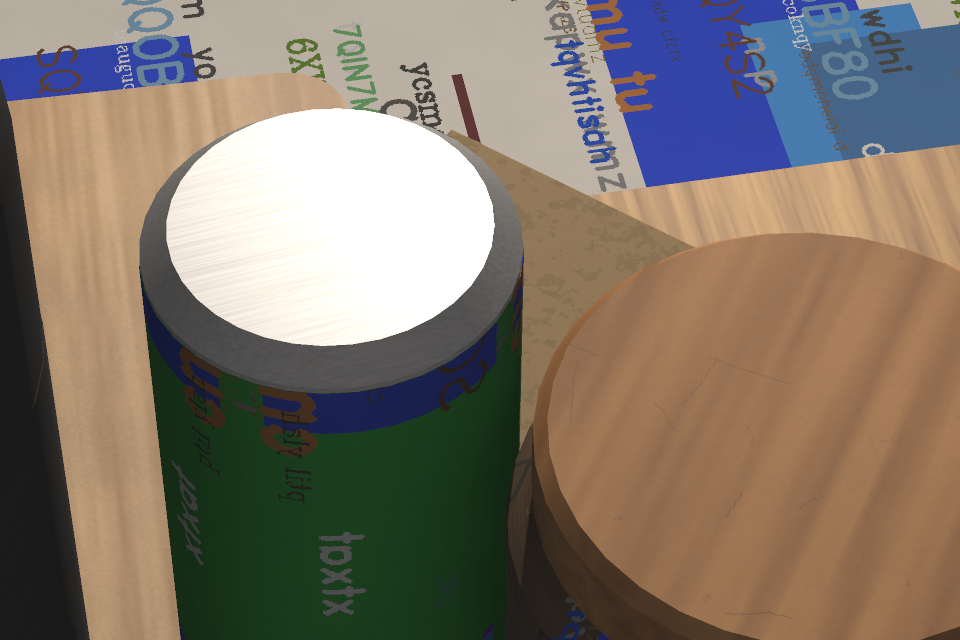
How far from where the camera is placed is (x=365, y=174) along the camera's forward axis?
0.436 meters

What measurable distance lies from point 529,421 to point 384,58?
1.299 metres

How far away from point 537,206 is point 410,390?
0.524ft

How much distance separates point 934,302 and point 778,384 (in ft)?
0.092

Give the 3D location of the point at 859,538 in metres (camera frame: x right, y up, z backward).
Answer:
(0.051, -0.029, -0.422)

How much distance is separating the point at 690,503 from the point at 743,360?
0.089 ft

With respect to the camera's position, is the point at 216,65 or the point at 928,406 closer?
the point at 928,406

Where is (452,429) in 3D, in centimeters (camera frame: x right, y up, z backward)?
(-0.4, -1.5, -43.1)

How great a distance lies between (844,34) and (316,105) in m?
1.236

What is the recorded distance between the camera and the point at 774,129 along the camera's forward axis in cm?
178.9

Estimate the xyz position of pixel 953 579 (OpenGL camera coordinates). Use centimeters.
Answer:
(6.3, -3.4, -41.7)

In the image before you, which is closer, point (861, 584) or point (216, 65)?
point (861, 584)

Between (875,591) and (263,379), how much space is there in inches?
3.38

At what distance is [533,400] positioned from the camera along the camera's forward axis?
544 millimetres

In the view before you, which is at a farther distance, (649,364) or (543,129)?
(543,129)

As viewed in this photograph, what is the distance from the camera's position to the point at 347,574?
445mm

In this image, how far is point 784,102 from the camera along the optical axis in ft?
5.918

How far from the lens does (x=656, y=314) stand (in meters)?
0.449

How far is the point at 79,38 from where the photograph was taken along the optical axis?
1.837 meters

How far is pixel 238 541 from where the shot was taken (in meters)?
0.446

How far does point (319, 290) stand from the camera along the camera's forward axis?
422mm
